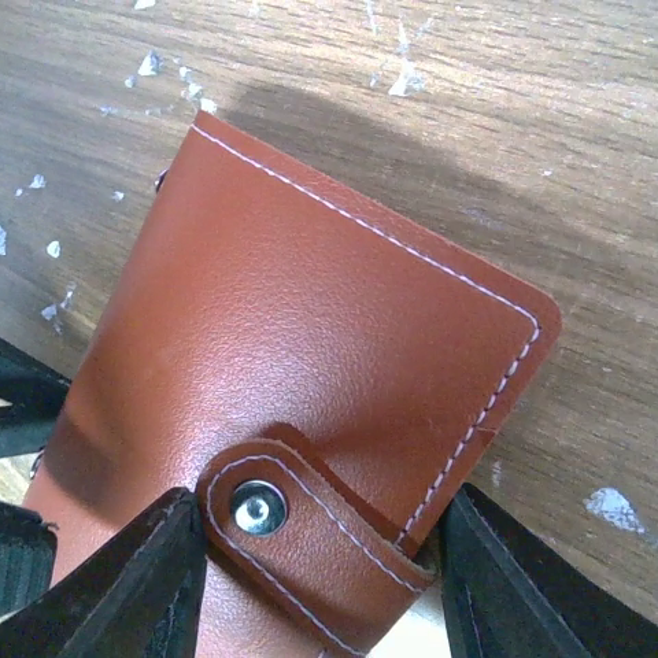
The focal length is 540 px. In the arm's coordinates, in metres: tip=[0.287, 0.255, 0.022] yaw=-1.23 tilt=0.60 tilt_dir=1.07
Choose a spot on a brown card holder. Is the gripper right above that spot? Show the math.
Brown card holder: at (298, 342)
Where the gripper would land: (322, 515)
Offset right in the picture ≈ -0.002 m
Offset up in the picture ≈ 0.031 m
Picture right, in the arm's axes = (cos(yaw), sin(yaw)) = (cos(-1.23), sin(-1.23)) = (0.334, -0.942)
Picture up, in the arm's axes = (-sin(yaw), cos(yaw)) = (0.942, 0.334)
Move = offset right × picture right + offset up × picture up = -0.002 × (0.334, -0.942) + 0.031 × (0.942, 0.334) = (0.029, 0.012) m
Target = tip + move = (0.287, 0.255) + (0.029, 0.012) = (0.316, 0.267) m
Length of the move = √(0.029² + 0.012²) = 0.031 m
Lined up (within 0.02 m)? 0.031 ≥ 0.02, so no
